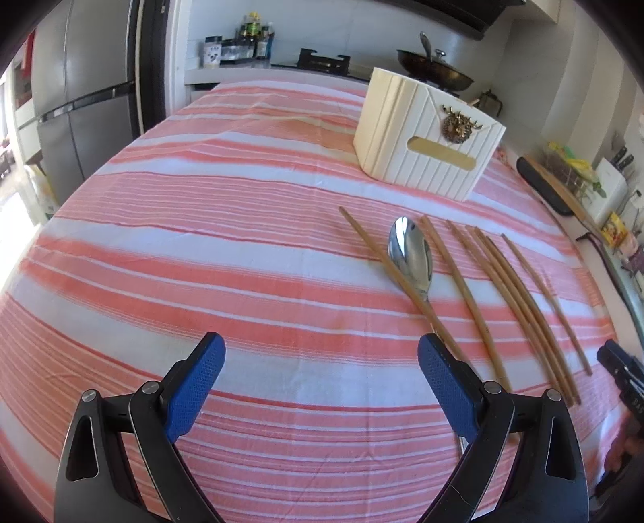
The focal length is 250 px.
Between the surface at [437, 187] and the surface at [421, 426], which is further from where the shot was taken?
surface at [437, 187]
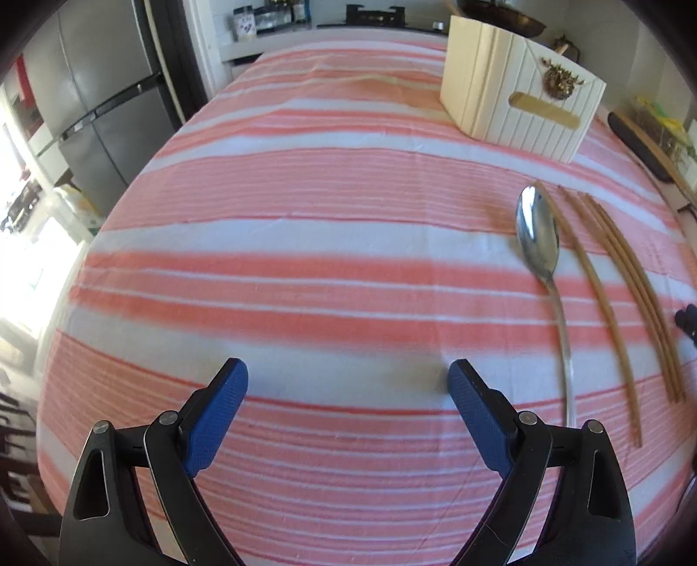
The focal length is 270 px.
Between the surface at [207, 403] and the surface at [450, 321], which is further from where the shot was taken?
surface at [450, 321]
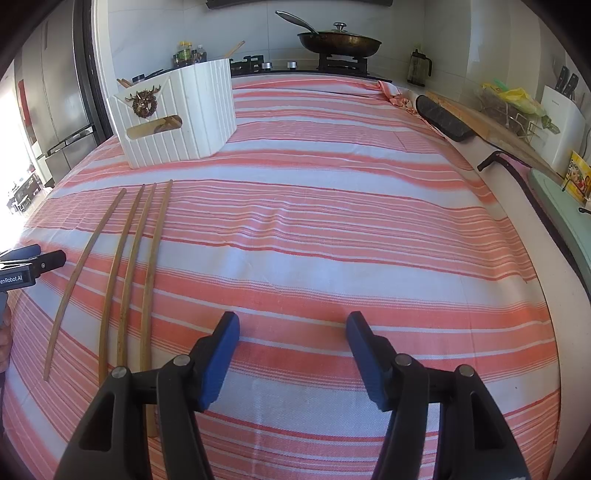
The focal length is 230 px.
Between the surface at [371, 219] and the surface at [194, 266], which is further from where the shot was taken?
surface at [371, 219]
